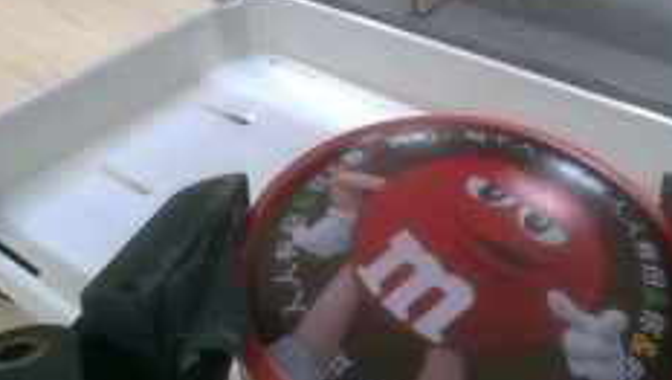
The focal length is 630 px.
Question: How far from the spot at pixel (24,73) is the spot at pixel (91,149) (inches)? Use a full sentence.
Answer: Between the spot at pixel (91,149) and the spot at pixel (24,73), the distance is 7.0 inches.

Question: How much distance separates the camera from the spot at pixel (30,24) (inches)? Use a full sentence.
Answer: The z-distance from the camera to the spot at pixel (30,24) is 19.9 inches.

Question: Does the camera see the spot at pixel (409,27) from a shorter distance than the red candy tin near (473,303)?
Answer: no

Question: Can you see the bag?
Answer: no

